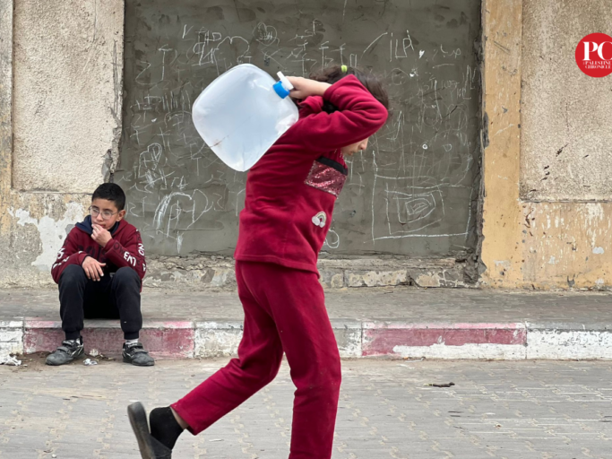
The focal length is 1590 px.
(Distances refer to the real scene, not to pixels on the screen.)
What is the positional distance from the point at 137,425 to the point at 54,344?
5.25 m

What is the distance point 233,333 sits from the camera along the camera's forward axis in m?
11.2

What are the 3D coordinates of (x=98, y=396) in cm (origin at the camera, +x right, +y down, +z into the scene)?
(-113, 91, 864)

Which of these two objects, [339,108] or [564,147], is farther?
[564,147]

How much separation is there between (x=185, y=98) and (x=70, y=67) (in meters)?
1.12

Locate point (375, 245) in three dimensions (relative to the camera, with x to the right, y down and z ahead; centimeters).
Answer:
(67, 15, 1529)

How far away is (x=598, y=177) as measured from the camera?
609 inches

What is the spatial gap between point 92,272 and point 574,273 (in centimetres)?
642

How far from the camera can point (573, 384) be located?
981cm

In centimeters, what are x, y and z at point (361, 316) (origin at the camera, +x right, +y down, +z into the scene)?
(42, 65, 1204)

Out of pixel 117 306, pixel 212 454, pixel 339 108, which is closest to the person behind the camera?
pixel 339 108

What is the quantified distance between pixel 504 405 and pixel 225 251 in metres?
6.73

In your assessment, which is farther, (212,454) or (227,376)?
(212,454)

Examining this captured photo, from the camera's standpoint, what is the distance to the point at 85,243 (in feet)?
34.6

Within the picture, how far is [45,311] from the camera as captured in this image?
11675 mm

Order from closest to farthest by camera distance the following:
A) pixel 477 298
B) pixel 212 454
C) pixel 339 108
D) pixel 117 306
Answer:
pixel 339 108 < pixel 212 454 < pixel 117 306 < pixel 477 298

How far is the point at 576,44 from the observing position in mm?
15284

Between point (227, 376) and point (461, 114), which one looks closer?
point (227, 376)

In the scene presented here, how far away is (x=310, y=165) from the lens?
534 centimetres

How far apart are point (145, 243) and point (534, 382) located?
5831 millimetres

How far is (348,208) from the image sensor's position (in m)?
15.2

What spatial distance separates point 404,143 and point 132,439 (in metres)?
8.48

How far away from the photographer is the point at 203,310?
12.3 metres
